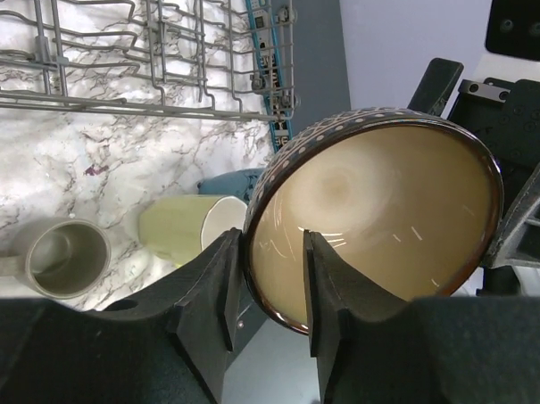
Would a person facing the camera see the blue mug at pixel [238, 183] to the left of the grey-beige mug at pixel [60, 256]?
yes

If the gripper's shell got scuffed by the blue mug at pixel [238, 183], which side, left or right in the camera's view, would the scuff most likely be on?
left

